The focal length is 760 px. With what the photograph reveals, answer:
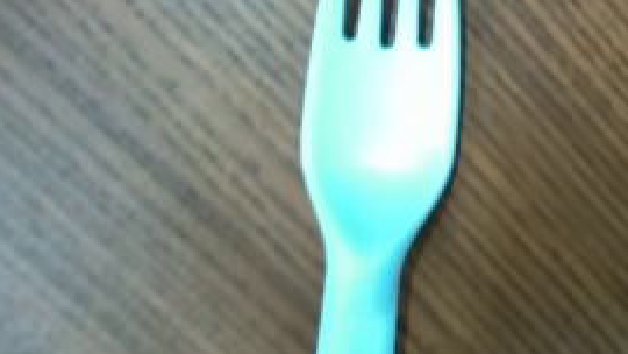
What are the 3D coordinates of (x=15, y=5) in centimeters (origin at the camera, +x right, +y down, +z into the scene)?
(-5.1, -2.9, 14.1)

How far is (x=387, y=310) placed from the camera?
0.414ft

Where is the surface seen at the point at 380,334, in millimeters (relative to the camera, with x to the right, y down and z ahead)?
(11, 26, 126)

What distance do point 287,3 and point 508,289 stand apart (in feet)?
0.21

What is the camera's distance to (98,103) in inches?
5.52

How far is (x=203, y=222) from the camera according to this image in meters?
0.14

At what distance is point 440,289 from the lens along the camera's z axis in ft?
0.44

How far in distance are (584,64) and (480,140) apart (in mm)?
23

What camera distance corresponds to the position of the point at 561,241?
13.1 centimetres

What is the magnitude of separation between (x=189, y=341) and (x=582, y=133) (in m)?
0.08

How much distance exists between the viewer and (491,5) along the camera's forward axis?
0.427 feet

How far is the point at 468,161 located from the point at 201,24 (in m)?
0.05

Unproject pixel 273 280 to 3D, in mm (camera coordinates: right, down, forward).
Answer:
(-7, 19, 138)

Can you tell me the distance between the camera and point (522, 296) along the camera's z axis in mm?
133

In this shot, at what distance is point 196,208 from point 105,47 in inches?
1.26

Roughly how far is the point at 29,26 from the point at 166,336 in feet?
0.20

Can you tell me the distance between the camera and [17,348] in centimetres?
14.5

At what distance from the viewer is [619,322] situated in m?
0.13
